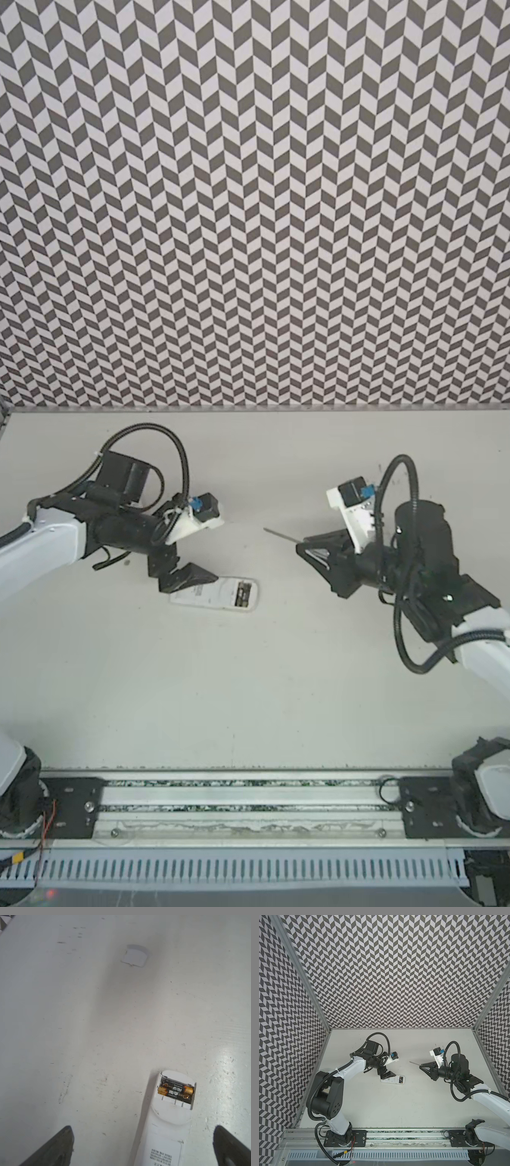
How far above or below the gripper's pointing line does the small white cover at (135, 956) sit in the in-hand camera?
1. 12 cm up
2. 12 cm down
1
Let me know the depth of the small white cover at (135, 956).
1. 13 cm
2. 29 cm
3. 9 cm
4. 20 cm
2
